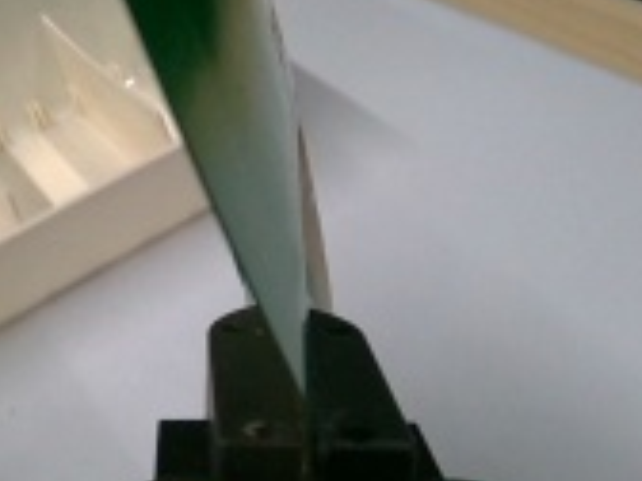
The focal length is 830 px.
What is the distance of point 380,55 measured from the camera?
0.477 meters

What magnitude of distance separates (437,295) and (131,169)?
0.440 ft

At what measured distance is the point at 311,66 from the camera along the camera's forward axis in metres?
0.475

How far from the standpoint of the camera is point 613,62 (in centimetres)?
48.6

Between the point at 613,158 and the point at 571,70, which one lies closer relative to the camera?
the point at 613,158

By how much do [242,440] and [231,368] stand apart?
17mm

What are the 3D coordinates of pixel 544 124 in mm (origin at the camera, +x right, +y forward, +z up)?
(102, 417, 54)

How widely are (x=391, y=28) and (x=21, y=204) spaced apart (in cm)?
23.2

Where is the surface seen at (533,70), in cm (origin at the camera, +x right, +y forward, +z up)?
(10.5, 45.1, 8.5)

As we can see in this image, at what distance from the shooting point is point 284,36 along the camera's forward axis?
500mm

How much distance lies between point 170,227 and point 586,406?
7.49 inches

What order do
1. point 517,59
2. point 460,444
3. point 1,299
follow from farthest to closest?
1. point 517,59
2. point 1,299
3. point 460,444

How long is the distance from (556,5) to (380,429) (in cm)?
51.0

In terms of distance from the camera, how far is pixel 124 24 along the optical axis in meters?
0.459

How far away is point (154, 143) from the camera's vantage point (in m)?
0.386

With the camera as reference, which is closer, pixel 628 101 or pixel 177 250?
pixel 177 250

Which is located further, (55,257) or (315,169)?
(315,169)

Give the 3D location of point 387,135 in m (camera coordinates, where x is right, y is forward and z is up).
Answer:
(0.031, 0.423, 0.051)

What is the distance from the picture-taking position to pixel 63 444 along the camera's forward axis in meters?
0.302

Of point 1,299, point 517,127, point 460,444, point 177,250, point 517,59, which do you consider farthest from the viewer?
point 517,59

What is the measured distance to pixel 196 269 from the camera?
366mm

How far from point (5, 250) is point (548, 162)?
0.793ft

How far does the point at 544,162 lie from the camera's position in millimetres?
396
